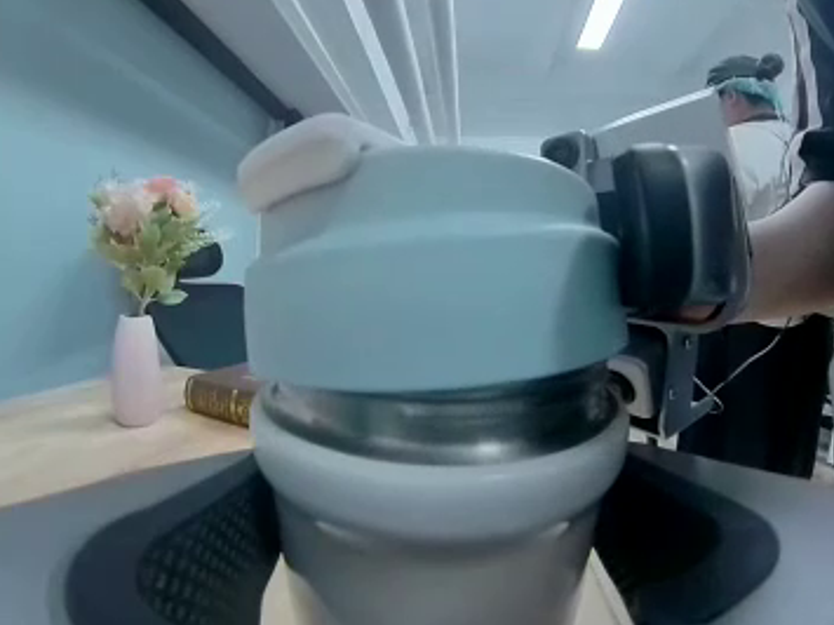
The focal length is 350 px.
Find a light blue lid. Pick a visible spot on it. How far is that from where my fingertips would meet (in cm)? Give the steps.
Where the fingertips would meet: pixel (456, 444), depth ≈ 11.0 cm
Light blue lid: pixel (438, 269), depth ≈ 5.0 cm
Forward = object depth - fingertip depth = 5.0 - 11.0 = -6.0 cm
Right of the fingertips ≈ -0.7 cm
Down from the fingertips ≈ -5.5 cm
Straight-line distance = √(forward² + right² + down²) = √((-6.0)² + (-0.7)² + (-5.5)²) = 8.2 cm
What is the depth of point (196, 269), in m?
0.91
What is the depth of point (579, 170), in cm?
15.7
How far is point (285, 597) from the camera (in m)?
0.15
